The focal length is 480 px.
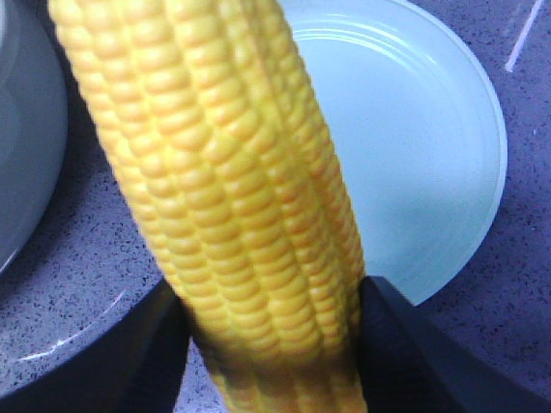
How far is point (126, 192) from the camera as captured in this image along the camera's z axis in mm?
98

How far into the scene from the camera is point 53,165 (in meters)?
0.264

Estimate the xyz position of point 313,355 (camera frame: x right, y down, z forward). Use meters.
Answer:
(0.008, 0.032, 0.107)

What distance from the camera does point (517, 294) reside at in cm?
24.8

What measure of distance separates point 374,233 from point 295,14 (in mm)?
141

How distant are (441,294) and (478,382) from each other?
0.609ft

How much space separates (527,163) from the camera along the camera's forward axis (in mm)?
267

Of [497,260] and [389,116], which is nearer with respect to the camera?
[497,260]

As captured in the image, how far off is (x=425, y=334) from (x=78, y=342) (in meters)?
0.232

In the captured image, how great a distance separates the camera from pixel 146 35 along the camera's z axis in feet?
0.262

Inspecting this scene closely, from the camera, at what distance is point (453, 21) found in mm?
298

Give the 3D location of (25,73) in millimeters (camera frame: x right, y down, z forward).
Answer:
(-122, -65, 236)

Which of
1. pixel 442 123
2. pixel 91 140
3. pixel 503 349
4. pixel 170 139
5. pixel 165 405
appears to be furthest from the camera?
pixel 91 140

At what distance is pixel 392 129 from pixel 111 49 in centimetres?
21.6

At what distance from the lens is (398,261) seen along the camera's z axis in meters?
0.250

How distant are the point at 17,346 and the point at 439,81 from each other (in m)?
0.277

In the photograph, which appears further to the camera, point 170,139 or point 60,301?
point 60,301

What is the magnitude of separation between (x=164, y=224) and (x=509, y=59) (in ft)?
0.873

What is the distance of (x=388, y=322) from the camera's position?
9.6 cm

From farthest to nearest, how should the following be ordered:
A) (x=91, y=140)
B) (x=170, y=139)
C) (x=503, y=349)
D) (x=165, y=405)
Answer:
(x=91, y=140), (x=503, y=349), (x=170, y=139), (x=165, y=405)

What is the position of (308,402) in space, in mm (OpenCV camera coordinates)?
(8, 45, 112)

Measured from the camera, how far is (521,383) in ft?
0.775

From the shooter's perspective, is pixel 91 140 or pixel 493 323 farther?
pixel 91 140
